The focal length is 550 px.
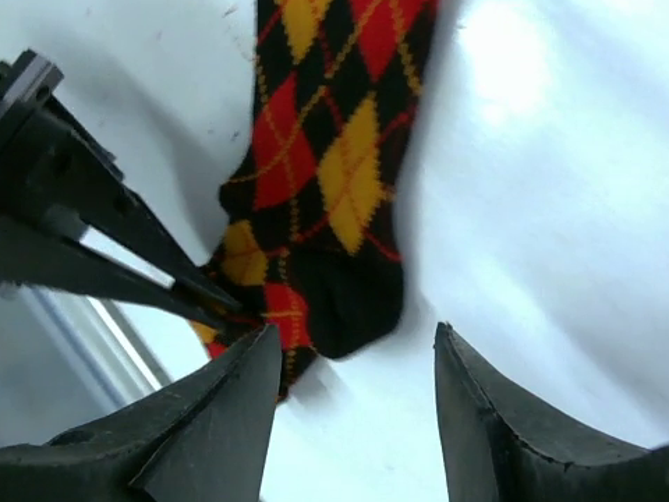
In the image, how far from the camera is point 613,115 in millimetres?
150

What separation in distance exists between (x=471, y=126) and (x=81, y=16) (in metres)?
0.23

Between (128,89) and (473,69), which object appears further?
(128,89)

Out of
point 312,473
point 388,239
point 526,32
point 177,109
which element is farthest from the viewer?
point 312,473

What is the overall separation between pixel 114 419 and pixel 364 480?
21.0 centimetres

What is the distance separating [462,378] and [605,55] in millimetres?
103

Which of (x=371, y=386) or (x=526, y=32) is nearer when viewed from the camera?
(x=526, y=32)

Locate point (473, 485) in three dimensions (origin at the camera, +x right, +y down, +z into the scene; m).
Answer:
(0.023, 0.039, 0.087)

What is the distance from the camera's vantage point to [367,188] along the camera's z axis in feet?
0.66

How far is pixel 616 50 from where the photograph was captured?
14.5 cm

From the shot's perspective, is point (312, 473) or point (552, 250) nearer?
point (552, 250)

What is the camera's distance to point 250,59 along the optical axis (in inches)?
9.11

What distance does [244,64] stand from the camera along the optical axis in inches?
9.23

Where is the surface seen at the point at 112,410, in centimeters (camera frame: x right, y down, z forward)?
(-17.2, 12.4, 43.1)

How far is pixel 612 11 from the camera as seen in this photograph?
143 mm

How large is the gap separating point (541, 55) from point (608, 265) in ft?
0.22

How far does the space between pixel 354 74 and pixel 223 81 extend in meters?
0.08

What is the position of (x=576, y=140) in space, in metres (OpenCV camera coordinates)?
(0.072, -0.033, 0.158)

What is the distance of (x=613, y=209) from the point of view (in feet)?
0.52

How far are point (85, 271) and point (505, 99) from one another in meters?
0.16

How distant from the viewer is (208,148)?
26.7 centimetres

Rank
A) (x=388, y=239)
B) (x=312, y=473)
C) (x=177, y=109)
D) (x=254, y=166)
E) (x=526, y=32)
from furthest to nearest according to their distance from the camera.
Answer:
(x=312, y=473)
(x=177, y=109)
(x=254, y=166)
(x=388, y=239)
(x=526, y=32)

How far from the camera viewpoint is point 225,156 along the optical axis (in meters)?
0.26
